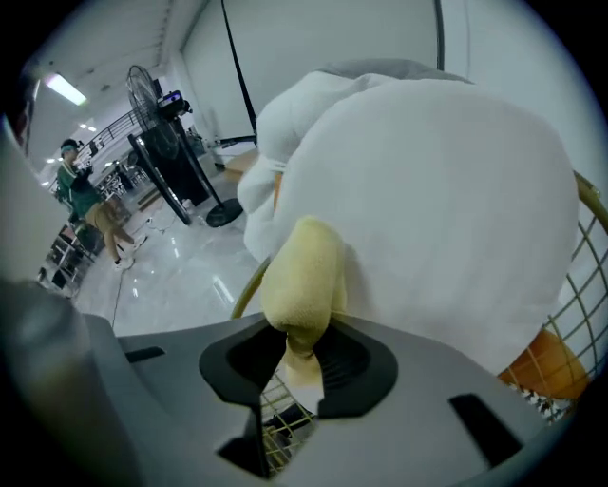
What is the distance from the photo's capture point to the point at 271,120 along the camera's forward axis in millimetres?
246

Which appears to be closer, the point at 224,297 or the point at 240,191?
the point at 240,191

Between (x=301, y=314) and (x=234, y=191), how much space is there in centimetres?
188.4

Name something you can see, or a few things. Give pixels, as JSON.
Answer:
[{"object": "white seat cushion", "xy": [437, 209]}, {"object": "yellow cloth", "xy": [302, 270]}]

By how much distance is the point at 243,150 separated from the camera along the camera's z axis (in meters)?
1.643

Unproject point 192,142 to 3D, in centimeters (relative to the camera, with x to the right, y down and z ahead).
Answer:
(-221.0, -191.5, 205.2)

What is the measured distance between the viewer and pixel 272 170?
347 mm

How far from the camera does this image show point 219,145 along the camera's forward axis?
2095 mm

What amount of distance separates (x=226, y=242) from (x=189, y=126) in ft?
10.858

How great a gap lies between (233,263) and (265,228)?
0.628 metres

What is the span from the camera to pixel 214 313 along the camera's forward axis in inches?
28.12

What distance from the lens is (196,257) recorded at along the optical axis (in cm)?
100.1

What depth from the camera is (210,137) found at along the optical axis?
7.054ft

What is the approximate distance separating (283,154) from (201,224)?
1.377 metres

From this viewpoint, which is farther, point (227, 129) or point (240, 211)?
point (227, 129)

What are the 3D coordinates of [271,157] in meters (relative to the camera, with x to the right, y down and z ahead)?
(-0.084, -0.206, 0.326)

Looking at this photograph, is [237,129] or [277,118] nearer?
[277,118]

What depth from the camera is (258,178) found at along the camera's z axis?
37.9cm
